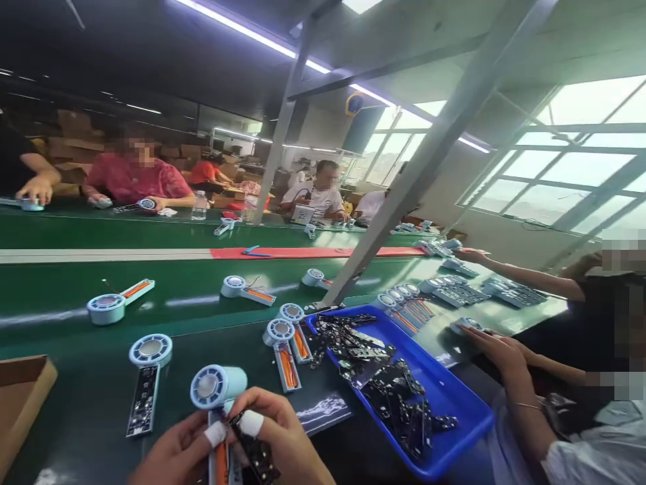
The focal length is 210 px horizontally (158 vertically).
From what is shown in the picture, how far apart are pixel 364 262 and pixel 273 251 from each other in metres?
0.45

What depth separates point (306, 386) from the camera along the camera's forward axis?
1.344ft

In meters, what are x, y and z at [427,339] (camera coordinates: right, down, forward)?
(0.285, 0.368, 0.671)

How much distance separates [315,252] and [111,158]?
112.9 cm

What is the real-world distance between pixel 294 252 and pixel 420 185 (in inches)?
24.24

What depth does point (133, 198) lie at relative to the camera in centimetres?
91.1

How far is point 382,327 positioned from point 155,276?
684 mm

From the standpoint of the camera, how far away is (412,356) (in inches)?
21.91

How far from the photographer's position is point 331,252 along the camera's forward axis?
1.05m

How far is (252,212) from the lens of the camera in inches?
43.10

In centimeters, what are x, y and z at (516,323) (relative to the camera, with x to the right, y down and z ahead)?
(79.5, 45.7, 107.7)

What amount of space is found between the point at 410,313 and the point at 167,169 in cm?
131.0

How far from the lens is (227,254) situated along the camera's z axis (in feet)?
2.37

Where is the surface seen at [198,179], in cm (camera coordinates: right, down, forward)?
(-174.8, -118.2, 269.7)

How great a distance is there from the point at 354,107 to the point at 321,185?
60.7 centimetres

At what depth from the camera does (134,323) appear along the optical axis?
1.193ft

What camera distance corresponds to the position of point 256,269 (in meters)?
0.80

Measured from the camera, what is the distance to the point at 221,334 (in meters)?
0.40
